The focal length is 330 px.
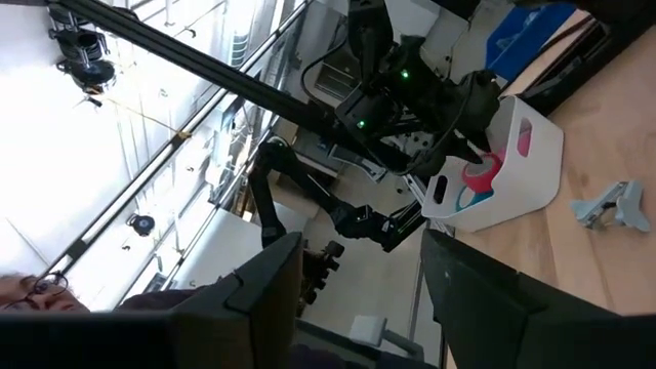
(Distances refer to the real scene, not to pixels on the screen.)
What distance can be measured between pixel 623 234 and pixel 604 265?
33 millimetres

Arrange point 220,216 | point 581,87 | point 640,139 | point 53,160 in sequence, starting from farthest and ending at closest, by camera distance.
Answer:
1. point 220,216
2. point 53,160
3. point 581,87
4. point 640,139

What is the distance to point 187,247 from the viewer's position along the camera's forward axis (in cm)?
485.8

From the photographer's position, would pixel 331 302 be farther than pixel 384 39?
Yes

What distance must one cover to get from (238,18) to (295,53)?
39.60 inches

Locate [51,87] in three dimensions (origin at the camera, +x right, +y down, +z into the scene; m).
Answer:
(-2.054, -0.733, 2.424)

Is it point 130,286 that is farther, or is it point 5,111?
point 130,286

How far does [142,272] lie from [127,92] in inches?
99.60

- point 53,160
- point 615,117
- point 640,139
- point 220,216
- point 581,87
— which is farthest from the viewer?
point 220,216

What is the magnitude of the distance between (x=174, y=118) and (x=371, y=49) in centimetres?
385.0

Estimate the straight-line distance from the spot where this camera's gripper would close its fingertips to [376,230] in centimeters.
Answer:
74.4

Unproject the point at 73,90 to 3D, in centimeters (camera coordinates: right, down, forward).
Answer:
(-203.4, -76.2, 260.2)

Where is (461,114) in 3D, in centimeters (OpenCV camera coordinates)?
(17.2, -9.4, 42.8)

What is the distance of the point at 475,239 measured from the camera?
514 mm

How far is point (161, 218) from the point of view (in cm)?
443.9

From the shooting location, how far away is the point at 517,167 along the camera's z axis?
38.0 cm

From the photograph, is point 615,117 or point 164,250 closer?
point 615,117

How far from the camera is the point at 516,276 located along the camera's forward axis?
0.072 m

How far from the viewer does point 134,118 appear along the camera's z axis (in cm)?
328.5

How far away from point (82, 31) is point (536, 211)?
311.4 centimetres

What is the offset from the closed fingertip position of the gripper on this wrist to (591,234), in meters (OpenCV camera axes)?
(0.251, 0.029, 0.216)

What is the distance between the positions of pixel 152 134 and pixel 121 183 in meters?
0.612

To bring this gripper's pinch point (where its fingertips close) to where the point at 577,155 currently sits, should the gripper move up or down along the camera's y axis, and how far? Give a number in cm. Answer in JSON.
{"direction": "up", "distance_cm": 5.6}

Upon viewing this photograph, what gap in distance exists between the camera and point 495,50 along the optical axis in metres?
2.231

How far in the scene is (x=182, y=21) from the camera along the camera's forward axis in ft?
10.757

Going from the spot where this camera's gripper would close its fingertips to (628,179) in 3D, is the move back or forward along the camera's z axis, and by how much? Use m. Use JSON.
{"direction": "forward", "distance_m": 0.205}

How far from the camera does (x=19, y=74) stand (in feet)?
7.182
